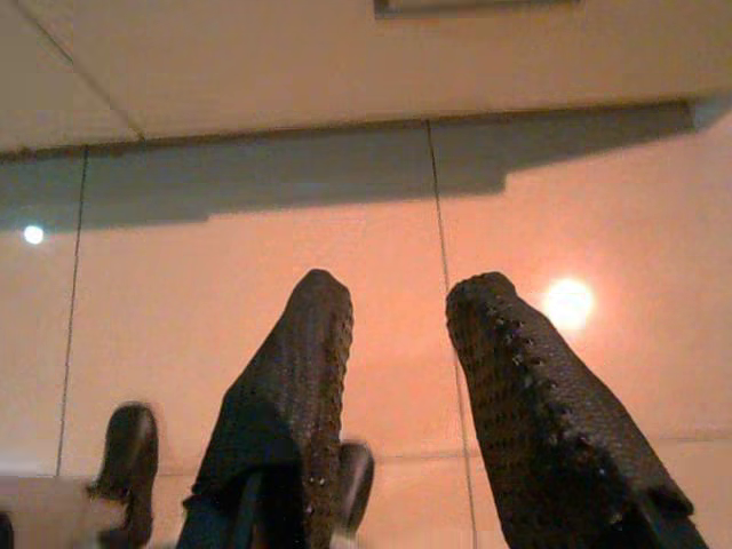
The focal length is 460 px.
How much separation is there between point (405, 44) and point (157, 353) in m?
0.54

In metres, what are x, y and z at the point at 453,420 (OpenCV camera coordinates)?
(0.119, 0.208, 0.635)

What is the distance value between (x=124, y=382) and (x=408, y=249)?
45.6 cm

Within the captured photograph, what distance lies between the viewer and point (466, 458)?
24.52 inches

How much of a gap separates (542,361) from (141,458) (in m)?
0.68

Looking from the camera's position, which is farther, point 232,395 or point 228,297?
point 228,297

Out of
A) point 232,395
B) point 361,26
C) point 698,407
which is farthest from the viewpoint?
point 698,407

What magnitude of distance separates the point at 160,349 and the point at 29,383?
0.20 metres

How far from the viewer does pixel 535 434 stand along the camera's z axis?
6.2cm

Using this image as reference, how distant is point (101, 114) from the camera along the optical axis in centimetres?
63.0

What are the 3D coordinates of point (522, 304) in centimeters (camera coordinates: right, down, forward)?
(2.7, 0.6, 8.0)

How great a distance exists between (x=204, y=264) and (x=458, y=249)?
1.265 feet

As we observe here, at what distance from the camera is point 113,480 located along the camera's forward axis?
59.8 cm

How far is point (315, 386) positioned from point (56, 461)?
0.76 m

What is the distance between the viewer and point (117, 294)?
0.70 m

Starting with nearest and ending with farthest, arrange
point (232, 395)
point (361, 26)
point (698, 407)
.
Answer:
1. point (232, 395)
2. point (361, 26)
3. point (698, 407)

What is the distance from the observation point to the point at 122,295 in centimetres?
69.7

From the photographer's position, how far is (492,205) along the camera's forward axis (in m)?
0.71

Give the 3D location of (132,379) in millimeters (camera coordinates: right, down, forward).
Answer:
(-337, 159, 665)

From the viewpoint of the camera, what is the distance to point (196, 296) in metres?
0.69

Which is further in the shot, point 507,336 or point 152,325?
point 152,325

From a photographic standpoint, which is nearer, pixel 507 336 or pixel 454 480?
pixel 507 336

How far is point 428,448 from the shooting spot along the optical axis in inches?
24.73
